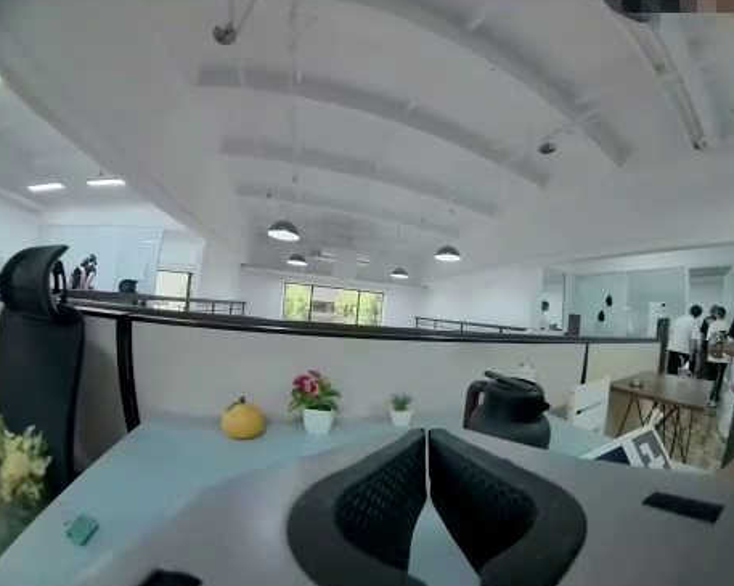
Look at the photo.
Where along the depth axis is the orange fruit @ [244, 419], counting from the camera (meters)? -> 0.493 m
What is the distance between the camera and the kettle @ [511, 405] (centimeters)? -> 28.5 cm
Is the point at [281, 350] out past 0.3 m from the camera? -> yes
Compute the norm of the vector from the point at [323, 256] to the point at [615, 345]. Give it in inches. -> 219.5 in
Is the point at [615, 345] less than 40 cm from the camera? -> no
